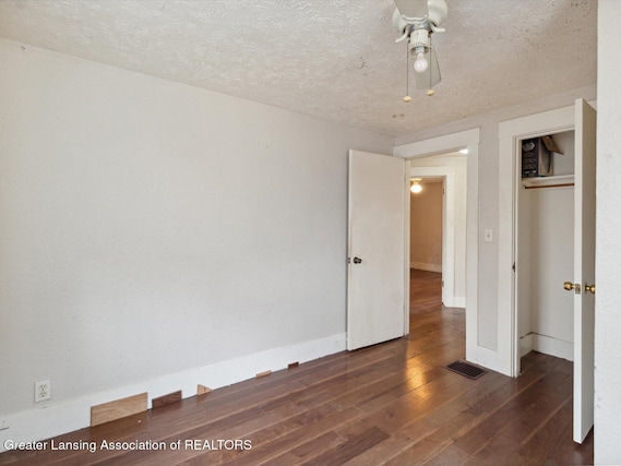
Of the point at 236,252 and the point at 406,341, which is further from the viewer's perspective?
the point at 406,341

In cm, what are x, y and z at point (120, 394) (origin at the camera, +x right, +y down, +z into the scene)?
(-126, 108, 211)

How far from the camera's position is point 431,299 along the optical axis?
17.7 ft

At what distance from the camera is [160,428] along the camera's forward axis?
6.55ft

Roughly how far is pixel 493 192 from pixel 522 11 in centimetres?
158

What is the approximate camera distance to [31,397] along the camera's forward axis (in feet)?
6.12

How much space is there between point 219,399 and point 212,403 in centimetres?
6

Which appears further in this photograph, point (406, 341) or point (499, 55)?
point (406, 341)

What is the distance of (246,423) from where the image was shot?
6.61 ft

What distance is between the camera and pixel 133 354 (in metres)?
2.16

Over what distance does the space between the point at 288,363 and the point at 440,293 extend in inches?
160

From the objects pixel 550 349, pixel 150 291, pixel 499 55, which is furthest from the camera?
pixel 550 349

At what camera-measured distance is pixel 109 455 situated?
5.77 ft

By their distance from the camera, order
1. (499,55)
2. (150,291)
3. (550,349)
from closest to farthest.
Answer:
(499,55)
(150,291)
(550,349)

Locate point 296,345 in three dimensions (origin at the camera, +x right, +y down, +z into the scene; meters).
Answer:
(-0.13, 1.04, 2.87)

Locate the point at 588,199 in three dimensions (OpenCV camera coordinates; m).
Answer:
(1.59, -0.19, 1.73)

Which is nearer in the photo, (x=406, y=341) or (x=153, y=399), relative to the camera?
(x=153, y=399)

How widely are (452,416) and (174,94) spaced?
295 cm

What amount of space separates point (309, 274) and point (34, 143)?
84.5 inches

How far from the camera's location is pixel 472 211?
289 cm

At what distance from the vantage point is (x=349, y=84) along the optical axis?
2247mm

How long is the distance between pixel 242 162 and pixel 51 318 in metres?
1.62

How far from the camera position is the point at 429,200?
28.6 ft
